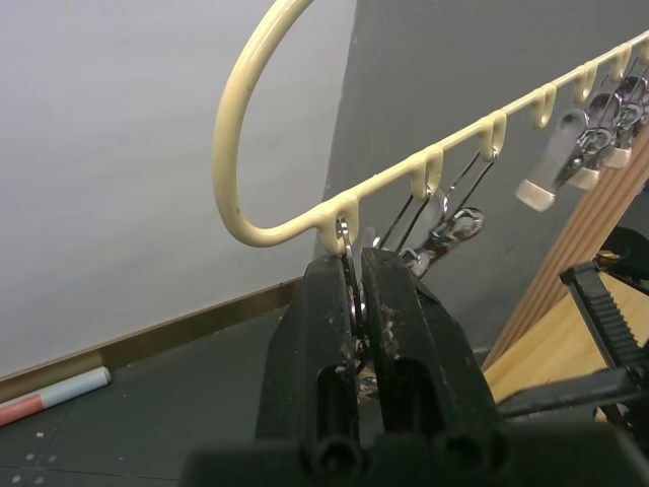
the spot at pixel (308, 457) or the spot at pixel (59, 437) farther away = the spot at pixel (59, 437)
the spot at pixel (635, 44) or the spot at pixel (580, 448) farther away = the spot at pixel (635, 44)
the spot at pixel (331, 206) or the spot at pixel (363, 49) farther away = the spot at pixel (363, 49)
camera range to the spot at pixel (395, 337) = 6.7 cm
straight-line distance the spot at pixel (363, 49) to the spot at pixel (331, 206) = 86.6 cm
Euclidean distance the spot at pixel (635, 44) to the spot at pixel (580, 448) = 21.1 cm
